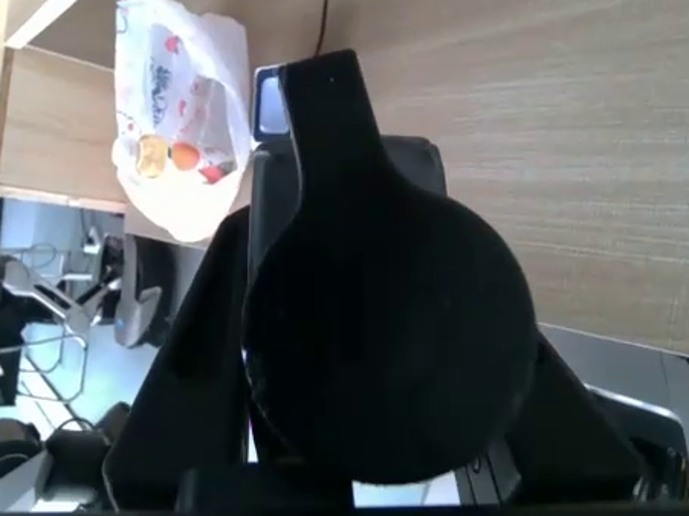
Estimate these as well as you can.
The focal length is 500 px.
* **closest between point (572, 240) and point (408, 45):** point (572, 240)
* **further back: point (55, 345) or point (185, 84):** point (55, 345)
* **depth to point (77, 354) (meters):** 2.737
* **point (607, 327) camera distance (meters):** 0.395
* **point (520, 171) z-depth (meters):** 0.451
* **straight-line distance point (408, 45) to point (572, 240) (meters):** 0.276
